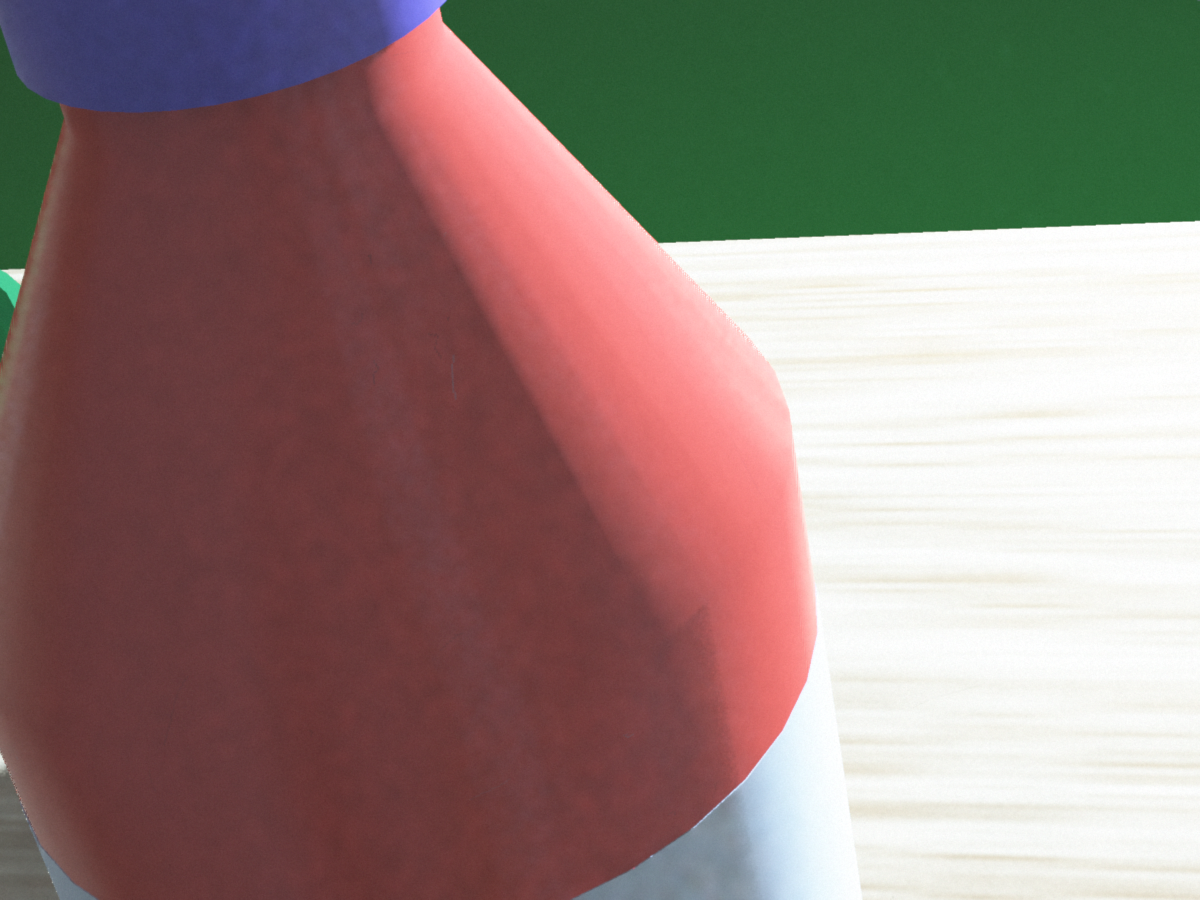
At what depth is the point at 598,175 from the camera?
2924mm

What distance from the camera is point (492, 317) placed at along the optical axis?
15.0 cm

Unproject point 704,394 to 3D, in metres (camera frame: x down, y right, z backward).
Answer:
(-0.004, 0.007, -0.162)

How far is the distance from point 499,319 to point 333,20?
2.2cm

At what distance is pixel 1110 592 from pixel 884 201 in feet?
8.038

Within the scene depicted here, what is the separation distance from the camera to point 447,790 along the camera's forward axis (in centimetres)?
15.1

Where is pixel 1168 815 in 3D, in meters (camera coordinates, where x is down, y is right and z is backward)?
(0.046, 0.072, -0.296)

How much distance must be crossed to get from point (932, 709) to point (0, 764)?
13.7 cm

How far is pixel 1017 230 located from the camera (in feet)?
1.381

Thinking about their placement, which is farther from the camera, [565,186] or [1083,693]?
[1083,693]

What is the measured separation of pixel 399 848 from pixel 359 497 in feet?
0.079

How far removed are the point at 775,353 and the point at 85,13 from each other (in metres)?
0.269

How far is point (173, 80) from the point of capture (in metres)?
0.140

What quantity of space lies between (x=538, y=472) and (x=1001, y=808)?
6.59 inches

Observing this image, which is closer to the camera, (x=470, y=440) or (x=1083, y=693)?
(x=470, y=440)

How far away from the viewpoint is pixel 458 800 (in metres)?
0.152

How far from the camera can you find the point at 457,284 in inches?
5.88

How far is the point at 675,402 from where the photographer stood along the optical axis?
0.159 metres

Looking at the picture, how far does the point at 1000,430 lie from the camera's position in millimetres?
371

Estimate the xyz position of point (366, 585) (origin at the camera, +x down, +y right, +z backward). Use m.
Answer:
(0.009, -0.015, -0.148)

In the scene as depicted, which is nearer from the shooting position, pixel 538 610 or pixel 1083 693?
pixel 538 610
